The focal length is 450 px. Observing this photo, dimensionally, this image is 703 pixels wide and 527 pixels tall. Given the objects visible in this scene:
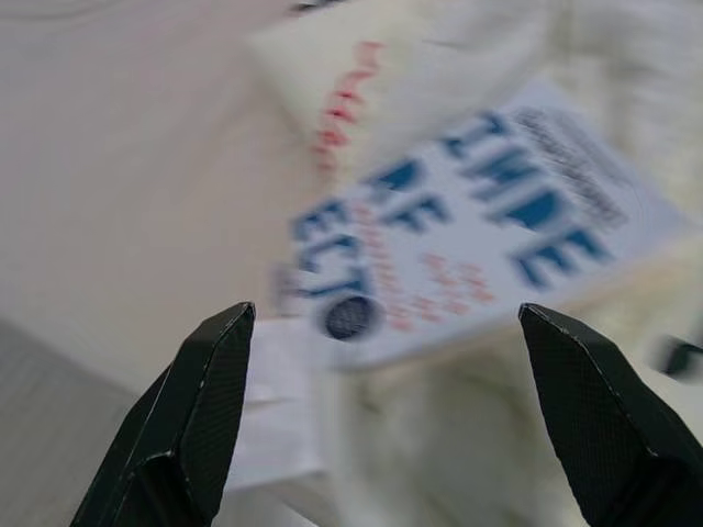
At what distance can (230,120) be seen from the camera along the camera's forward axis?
0.390m

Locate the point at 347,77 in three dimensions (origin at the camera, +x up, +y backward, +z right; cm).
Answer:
(13.0, -31.9, -0.3)

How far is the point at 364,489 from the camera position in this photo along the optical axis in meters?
0.231

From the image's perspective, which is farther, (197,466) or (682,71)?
(682,71)

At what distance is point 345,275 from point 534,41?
19.5 cm

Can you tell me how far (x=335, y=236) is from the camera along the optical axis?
270 millimetres

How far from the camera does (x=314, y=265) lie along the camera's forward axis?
0.262m

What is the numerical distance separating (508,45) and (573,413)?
264 mm

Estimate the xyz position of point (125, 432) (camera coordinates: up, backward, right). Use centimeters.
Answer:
(-2.7, -6.8, -3.5)

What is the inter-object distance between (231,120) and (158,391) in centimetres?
35.4

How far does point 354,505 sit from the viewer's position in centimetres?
23.1

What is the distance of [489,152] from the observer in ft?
0.855

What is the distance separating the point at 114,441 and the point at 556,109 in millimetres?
277

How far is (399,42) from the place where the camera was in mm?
288

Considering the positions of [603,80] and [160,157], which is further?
[160,157]

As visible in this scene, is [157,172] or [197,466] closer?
[197,466]

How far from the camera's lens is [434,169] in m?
0.271

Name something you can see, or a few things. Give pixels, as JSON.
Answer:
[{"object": "book", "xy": [483, 248]}]
